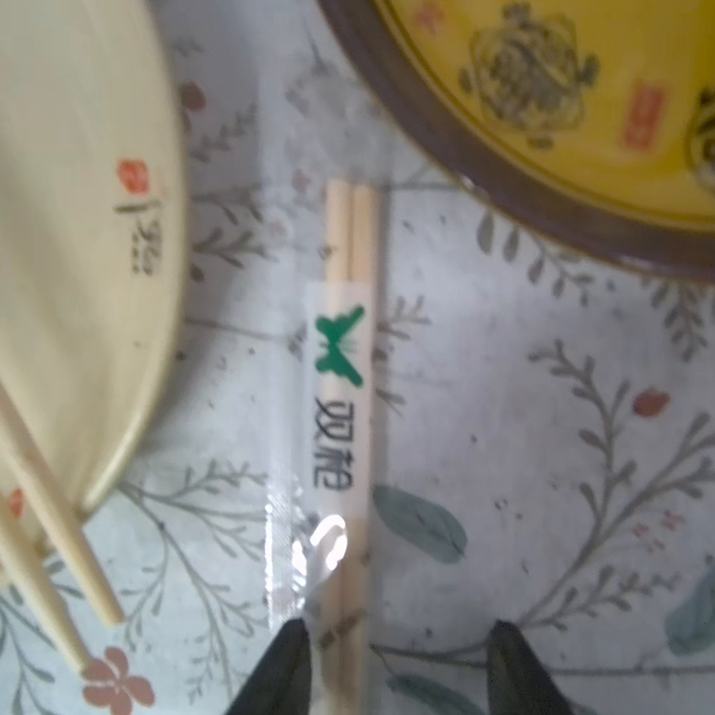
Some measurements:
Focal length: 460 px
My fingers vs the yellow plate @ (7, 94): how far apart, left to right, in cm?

8.0 cm left

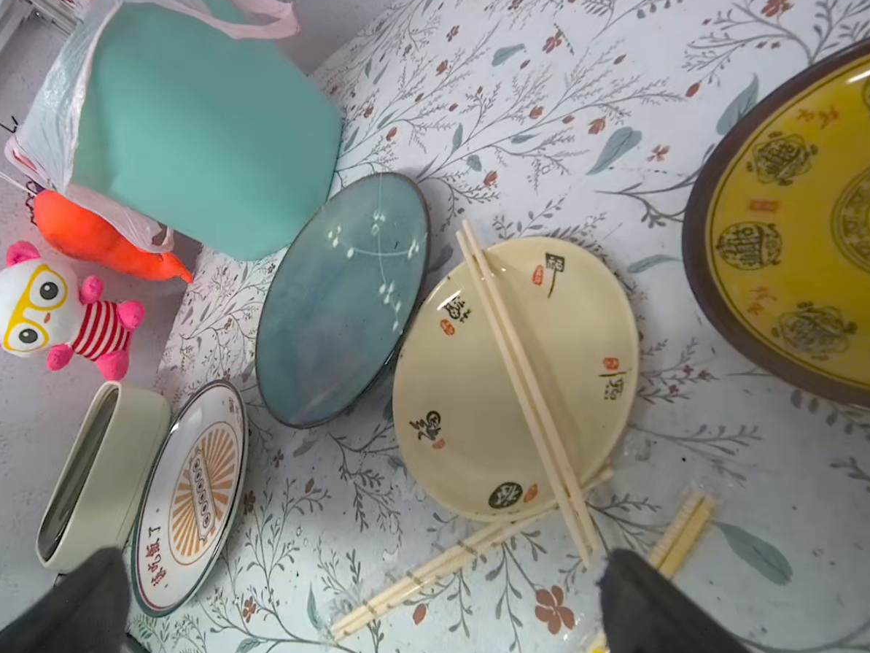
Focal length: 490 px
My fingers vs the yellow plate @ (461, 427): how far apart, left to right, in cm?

5.5 cm right

